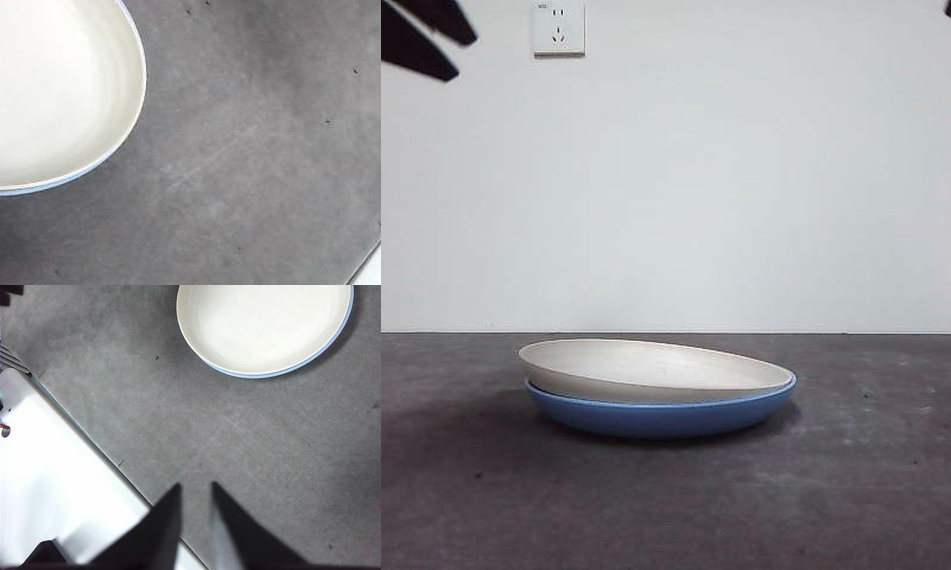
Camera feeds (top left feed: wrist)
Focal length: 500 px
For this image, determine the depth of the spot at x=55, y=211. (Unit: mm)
Its depth is about 315 millimetres.
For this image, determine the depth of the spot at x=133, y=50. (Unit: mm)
Its depth is about 350 millimetres.
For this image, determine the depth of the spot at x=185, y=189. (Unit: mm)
Its depth is about 360 millimetres.
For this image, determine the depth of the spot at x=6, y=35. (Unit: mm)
Its depth is about 342 millimetres.
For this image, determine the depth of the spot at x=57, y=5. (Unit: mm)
Its depth is about 369 millimetres.
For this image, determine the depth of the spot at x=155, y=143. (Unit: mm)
Its depth is about 366 millimetres.
